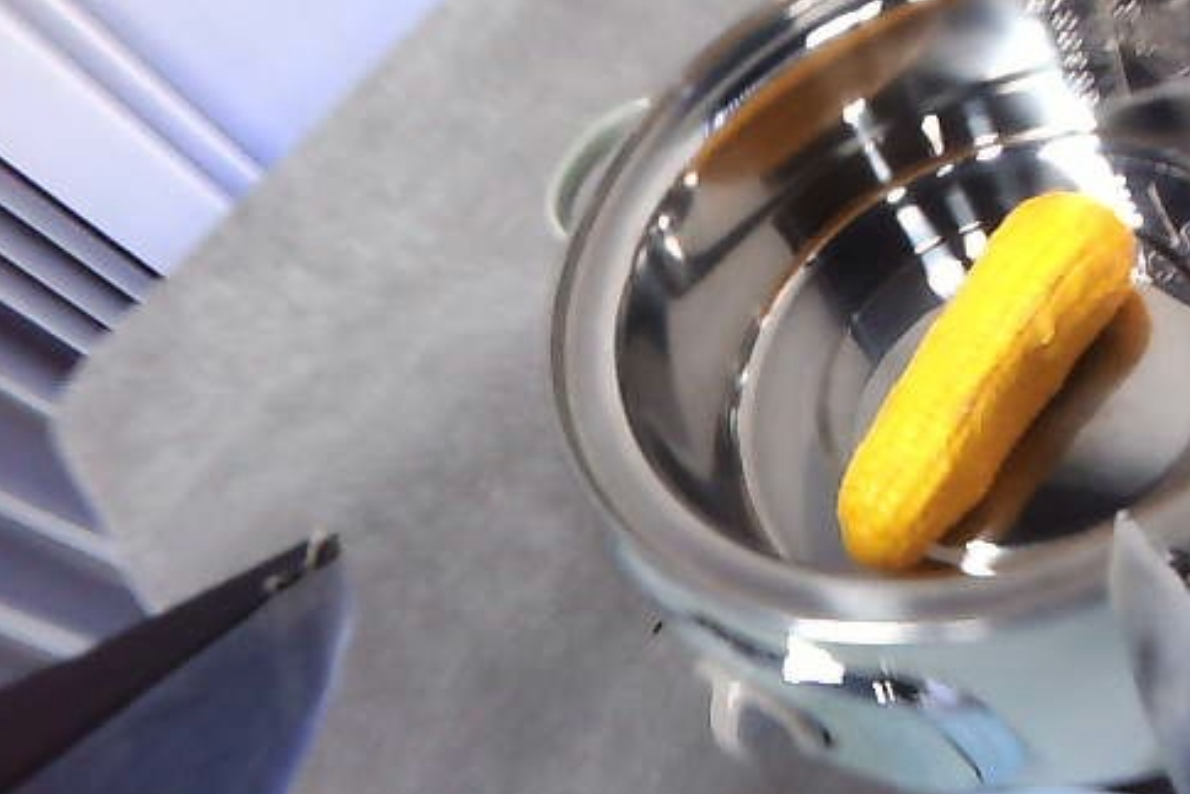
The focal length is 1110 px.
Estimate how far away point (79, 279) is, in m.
1.39
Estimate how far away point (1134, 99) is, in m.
0.35
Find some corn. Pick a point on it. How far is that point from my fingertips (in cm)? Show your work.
Where the fingertips would meet: at (739, 564), depth ≈ 13.4 cm
Corn: at (1046, 286), depth ≈ 32.7 cm
Forward = object depth - fingertip depth = 32.7 - 13.4 = 19.3 cm
Right of the fingertips ≈ 9.0 cm
Down from the fingertips ≈ -4.5 cm
Total distance = √(forward² + right² + down²) = √(19.3² + 9.0² + (-4.5)²) = 21.8 cm
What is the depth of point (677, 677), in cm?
41.2
